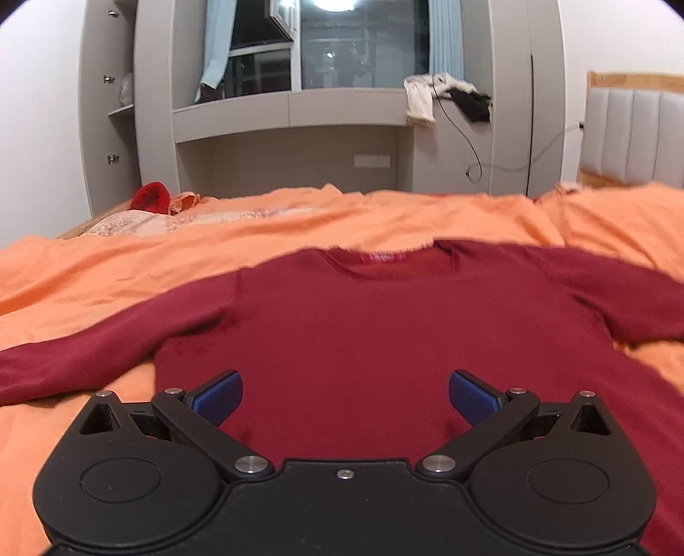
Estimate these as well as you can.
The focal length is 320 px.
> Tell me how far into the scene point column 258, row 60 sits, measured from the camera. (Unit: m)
1.87 m
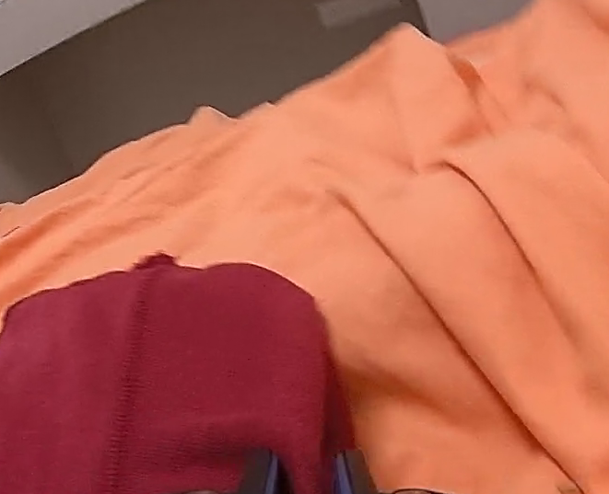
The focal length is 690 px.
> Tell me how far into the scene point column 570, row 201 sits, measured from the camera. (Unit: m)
0.22 m
